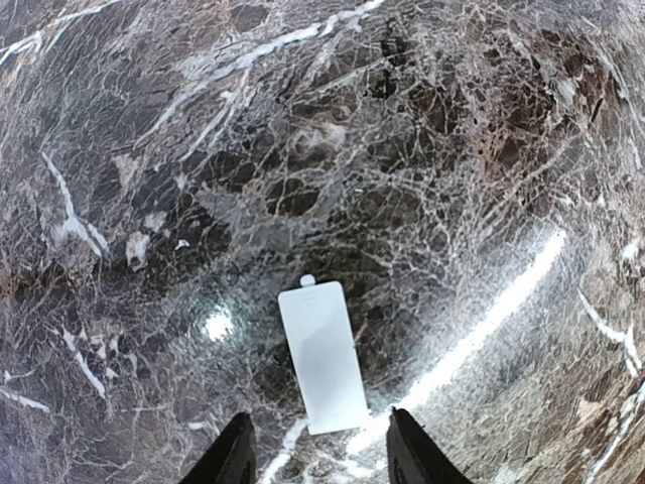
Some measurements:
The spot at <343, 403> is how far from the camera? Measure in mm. 129
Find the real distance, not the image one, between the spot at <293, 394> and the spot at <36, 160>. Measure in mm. 174
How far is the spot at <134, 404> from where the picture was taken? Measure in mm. 138
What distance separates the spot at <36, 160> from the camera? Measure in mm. 139
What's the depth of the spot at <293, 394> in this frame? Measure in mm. 131
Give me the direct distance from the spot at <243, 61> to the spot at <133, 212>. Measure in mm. 79
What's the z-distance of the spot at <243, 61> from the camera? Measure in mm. 128
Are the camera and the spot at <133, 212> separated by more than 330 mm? no
